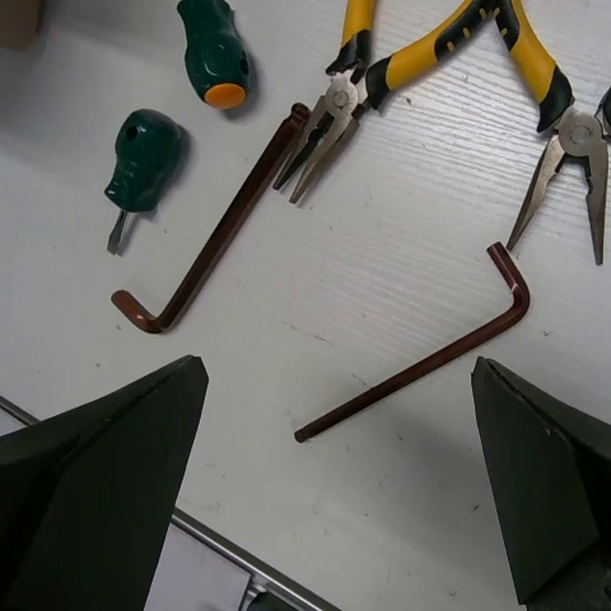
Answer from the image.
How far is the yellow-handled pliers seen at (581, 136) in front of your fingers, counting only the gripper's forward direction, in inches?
4.8 in
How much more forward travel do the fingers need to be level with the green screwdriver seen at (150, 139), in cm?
17.2 cm
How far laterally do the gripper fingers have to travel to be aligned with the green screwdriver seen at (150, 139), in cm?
Left: 11.3 cm
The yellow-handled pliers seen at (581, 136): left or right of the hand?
Right
